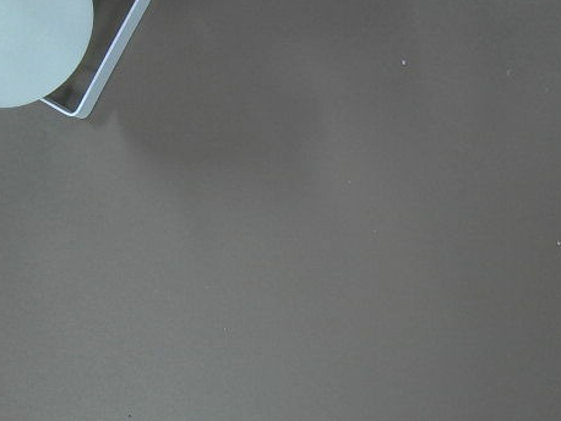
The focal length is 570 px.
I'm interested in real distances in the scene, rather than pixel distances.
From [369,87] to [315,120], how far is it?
0.117 ft

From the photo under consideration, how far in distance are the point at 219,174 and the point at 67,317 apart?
0.12 meters

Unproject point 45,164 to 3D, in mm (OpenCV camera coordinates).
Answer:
(-135, -26, 341)

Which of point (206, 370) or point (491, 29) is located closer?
point (491, 29)

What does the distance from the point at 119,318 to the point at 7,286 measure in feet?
0.22

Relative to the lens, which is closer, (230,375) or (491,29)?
(491,29)

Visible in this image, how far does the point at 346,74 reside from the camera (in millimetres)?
324

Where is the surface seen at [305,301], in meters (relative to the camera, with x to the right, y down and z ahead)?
(0.015, 0.054, 0.334)

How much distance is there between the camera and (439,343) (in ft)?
1.08

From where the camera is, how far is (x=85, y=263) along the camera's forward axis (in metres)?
0.34

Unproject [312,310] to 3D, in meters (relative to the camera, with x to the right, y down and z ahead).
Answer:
(0.019, 0.059, 0.334)

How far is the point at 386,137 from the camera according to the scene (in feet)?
1.06

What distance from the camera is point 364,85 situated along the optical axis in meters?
0.32

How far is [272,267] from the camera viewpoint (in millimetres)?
335

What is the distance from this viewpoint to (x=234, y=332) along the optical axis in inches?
13.35

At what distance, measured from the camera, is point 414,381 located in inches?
13.08

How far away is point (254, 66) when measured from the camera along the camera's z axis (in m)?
0.33

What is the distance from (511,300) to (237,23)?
224 millimetres

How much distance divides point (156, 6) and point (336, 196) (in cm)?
14.7

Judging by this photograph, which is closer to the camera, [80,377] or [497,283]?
[497,283]

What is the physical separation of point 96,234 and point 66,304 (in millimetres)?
46
